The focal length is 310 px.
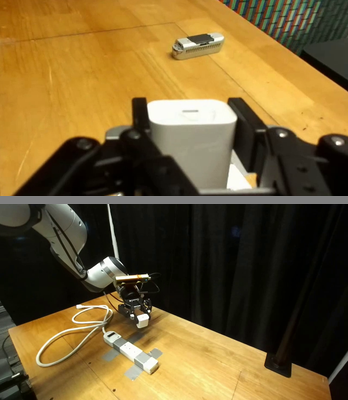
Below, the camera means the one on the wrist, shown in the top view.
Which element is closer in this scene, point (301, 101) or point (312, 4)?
point (301, 101)

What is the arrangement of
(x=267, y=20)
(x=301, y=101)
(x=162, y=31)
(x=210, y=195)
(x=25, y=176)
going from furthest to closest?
(x=267, y=20) → (x=162, y=31) → (x=301, y=101) → (x=25, y=176) → (x=210, y=195)

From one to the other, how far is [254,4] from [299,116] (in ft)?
2.673

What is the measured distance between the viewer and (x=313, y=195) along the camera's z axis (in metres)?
0.086

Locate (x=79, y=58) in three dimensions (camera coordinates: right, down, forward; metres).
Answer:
(-0.135, -0.056, 0.436)

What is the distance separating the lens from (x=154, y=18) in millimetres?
577

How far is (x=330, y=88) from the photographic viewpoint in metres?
0.465

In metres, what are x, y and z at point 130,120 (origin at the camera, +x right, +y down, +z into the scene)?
(-0.050, 0.025, 0.352)

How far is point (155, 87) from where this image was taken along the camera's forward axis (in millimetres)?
407

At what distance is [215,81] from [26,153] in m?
0.260

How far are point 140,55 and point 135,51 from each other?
0.015 meters

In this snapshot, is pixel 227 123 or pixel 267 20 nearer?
pixel 227 123

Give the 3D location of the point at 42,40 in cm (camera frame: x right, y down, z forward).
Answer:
(-20.1, -8.7, 45.9)

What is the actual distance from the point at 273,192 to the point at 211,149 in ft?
0.202

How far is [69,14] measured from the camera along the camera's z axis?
1.775 feet

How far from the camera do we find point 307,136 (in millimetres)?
375

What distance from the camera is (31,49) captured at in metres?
0.438

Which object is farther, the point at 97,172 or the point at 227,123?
the point at 227,123

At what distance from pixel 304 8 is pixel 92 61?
1.074 meters

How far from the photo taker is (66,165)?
100mm

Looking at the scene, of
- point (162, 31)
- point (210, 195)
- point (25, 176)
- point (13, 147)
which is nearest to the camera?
point (210, 195)

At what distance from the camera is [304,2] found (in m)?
1.243

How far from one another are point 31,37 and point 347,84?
474 millimetres
